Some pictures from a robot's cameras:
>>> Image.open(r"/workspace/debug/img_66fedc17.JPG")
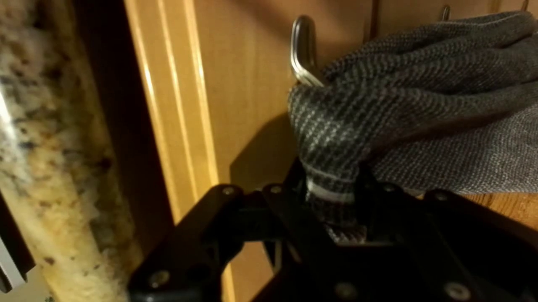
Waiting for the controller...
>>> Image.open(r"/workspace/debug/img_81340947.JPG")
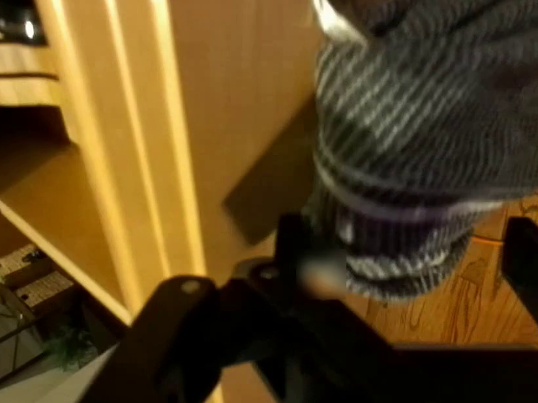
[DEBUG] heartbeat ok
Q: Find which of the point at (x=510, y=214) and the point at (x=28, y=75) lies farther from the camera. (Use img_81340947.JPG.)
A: The point at (x=510, y=214).
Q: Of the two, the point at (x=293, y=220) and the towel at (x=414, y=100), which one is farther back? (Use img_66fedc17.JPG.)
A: The towel at (x=414, y=100).
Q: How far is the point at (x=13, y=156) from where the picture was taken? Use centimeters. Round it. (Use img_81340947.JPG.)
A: About 42 centimeters.
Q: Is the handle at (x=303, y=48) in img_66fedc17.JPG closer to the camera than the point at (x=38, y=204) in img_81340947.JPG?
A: Yes.
